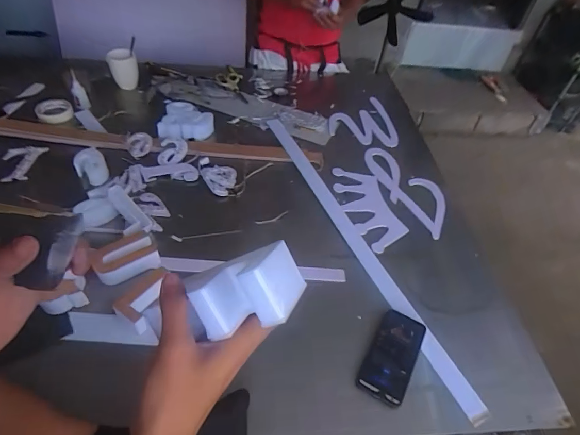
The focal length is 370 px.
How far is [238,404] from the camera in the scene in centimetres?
54.7

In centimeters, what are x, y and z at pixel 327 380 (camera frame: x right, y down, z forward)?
(6.3, 27.1, 61.4)

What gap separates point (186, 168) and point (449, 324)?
2.318ft

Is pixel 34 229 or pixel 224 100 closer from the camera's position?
pixel 34 229

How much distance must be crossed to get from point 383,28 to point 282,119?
1474mm

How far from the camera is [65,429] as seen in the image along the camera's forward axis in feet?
1.647

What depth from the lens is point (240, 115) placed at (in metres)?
1.159

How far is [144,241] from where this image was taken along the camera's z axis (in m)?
0.727

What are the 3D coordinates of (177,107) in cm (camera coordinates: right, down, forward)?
(-34.1, -33.3, 111.5)

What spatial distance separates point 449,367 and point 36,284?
63.4 centimetres

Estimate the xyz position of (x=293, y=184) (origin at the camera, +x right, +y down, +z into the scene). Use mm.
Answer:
(9, -86, 950)

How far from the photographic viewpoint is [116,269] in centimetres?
69.0

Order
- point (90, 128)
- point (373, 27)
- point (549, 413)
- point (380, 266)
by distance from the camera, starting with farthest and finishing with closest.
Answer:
1. point (373, 27)
2. point (90, 128)
3. point (380, 266)
4. point (549, 413)

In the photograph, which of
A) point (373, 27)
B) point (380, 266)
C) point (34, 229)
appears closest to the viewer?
point (34, 229)

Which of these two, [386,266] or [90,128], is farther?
[90,128]

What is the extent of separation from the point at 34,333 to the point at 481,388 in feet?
2.504

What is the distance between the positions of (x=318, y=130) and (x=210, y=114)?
1.069 ft

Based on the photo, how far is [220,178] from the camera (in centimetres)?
93.6

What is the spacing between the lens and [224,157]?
100.6 cm

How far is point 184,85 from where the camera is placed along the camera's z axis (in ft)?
4.018

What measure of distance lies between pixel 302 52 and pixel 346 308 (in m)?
0.981

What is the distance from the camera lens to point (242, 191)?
36.02 inches

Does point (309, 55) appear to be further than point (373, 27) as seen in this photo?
No
